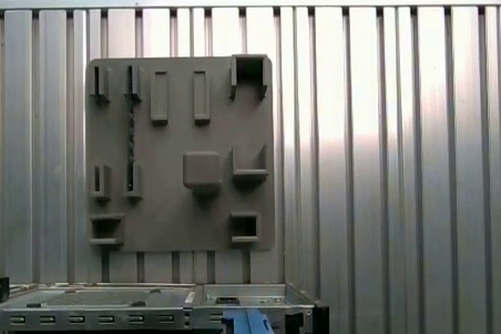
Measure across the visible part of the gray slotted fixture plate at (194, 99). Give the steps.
Real span ≈ 21.3 cm
Edge pixels: (178, 58), (182, 250)
Span in pixels = √((182 − 178)² + (250 − 58)²) = 192 px
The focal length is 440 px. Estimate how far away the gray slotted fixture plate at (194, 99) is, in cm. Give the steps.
Depth = focal length × real span ÷ span in pixels = 440 × 21.3 ÷ 192 = 48.8 cm
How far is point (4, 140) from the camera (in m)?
0.496
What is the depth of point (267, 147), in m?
0.490
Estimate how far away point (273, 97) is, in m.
0.495
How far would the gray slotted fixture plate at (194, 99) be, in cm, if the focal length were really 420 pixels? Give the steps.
Depth = focal length × real span ÷ span in pixels = 420 × 21.3 ÷ 192 = 46.6 cm
